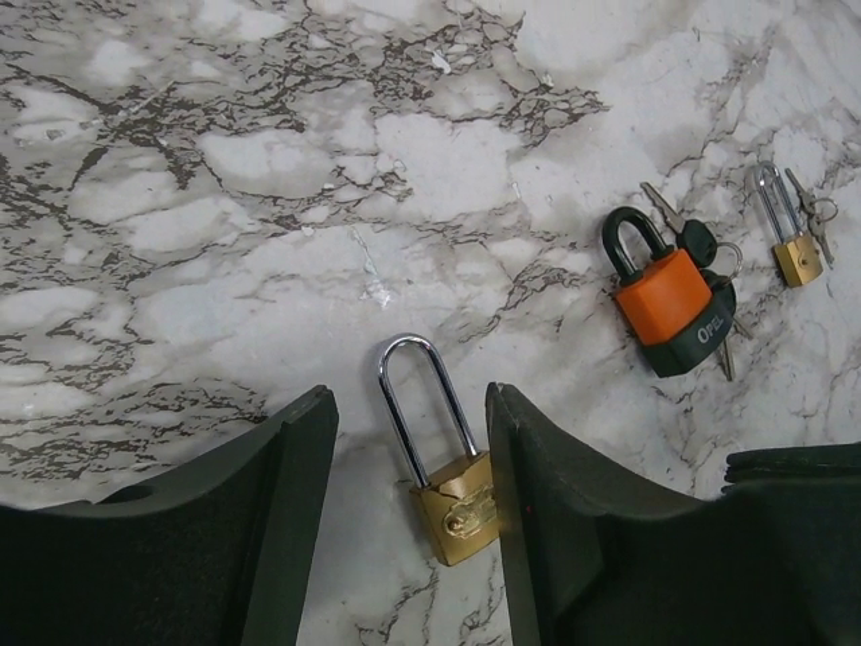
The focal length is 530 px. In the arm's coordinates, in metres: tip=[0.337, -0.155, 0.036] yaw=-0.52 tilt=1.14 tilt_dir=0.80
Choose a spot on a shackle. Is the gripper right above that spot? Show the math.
Shackle: at (405, 339)
Spot straight below the gripper: (376, 401)
Offset right in the picture ≈ 0.009 m
Offset up in the picture ≈ 0.021 m
Picture right, in the arm's axes = (cos(yaw), sin(yaw)) = (cos(-0.52), sin(-0.52)) = (0.868, -0.497)
Picture up, in the arm's axes = (-sin(yaw), cos(yaw)) = (0.497, 0.868)
Move = offset right × picture right + offset up × picture up = 0.009 × (0.868, -0.497) + 0.021 × (0.497, 0.868) = (0.018, 0.014) m
New position = tip + move = (0.337, -0.155) + (0.018, 0.014) = (0.355, -0.141) m
Length of the move = √(0.018² + 0.014²) = 0.023 m
Lined up (within 0.02 m)? 0.023 ≥ 0.02, so no
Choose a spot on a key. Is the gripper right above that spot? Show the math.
Key: at (694, 238)
Spot straight below the gripper: (376, 401)
Offset right in the picture ≈ 0.164 m
Offset up in the picture ≈ 0.084 m
Picture right, in the arm's axes = (cos(yaw), sin(yaw)) = (cos(-0.52), sin(-0.52)) = (0.868, -0.497)
Picture up, in the arm's axes = (-sin(yaw), cos(yaw)) = (0.497, 0.868)
Move = offset right × picture right + offset up × picture up = 0.164 × (0.868, -0.497) + 0.084 × (0.497, 0.868) = (0.184, -0.009) m
New position = tip + move = (0.337, -0.155) + (0.184, -0.009) = (0.521, -0.164) m
Length of the move = √(0.184² + (-0.009)²) = 0.184 m
Lined up (within 0.02 m)? 0.184 ≥ 0.02, so no
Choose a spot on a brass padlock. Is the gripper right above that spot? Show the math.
Brass padlock: at (797, 255)
Spot straight below the gripper: (376, 401)
Offset right in the picture ≈ 0.247 m
Offset up in the picture ≈ 0.088 m
Picture right, in the arm's axes = (cos(yaw), sin(yaw)) = (cos(-0.52), sin(-0.52)) = (0.868, -0.497)
Picture up, in the arm's axes = (-sin(yaw), cos(yaw)) = (0.497, 0.868)
Move = offset right × picture right + offset up × picture up = 0.247 × (0.868, -0.497) + 0.088 × (0.497, 0.868) = (0.258, -0.046) m
New position = tip + move = (0.337, -0.155) + (0.258, -0.046) = (0.595, -0.201) m
Length of the move = √(0.258² + (-0.046)²) = 0.262 m
Lined up (within 0.02 m)? 0.262 ≥ 0.02, so no
